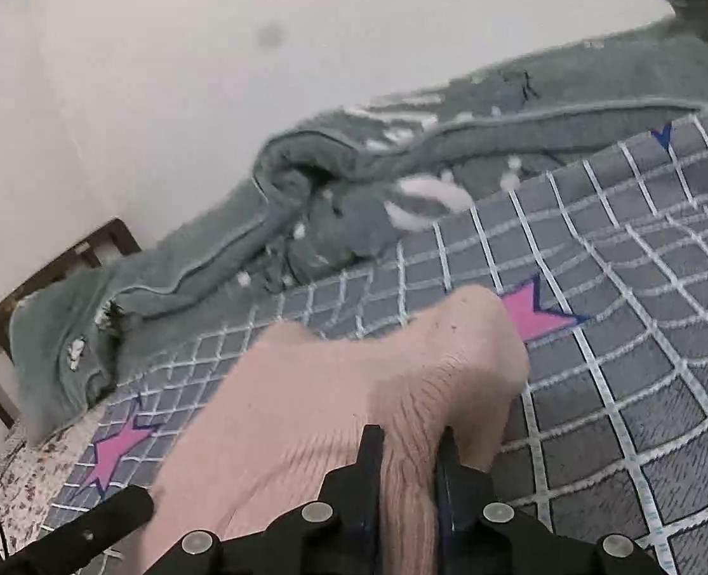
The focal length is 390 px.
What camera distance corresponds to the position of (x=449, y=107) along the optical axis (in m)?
0.474

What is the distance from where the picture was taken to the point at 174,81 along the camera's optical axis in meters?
0.871

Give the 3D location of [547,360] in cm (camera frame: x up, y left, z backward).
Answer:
(-4.2, -11.7, -21.4)

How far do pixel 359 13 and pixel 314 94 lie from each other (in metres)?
0.210

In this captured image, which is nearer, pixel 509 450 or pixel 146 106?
pixel 509 450

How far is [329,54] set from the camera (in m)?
0.748

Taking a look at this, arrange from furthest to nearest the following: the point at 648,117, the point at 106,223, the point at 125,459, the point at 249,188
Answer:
1. the point at 106,223
2. the point at 249,188
3. the point at 125,459
4. the point at 648,117

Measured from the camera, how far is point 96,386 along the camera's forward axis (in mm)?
639

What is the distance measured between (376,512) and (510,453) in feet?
0.383

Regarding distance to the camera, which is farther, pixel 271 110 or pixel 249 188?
pixel 271 110

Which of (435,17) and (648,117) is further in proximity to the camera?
(435,17)

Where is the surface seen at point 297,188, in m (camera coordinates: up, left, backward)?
(0.131, 0.076, -0.504)

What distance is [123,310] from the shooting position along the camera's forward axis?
1.908 ft

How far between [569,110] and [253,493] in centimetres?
42.6

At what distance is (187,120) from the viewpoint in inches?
36.29

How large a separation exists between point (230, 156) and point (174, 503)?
3.062 ft

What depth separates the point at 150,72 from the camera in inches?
34.27

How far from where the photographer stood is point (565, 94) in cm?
35.4

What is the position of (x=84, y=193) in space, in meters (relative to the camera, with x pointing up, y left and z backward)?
(0.344, 0.920, -1.074)

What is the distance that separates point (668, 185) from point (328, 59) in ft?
2.356

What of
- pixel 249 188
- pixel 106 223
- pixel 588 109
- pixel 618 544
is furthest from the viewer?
pixel 106 223

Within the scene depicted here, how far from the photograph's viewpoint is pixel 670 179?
0.265 meters

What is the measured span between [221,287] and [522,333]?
42.8 cm
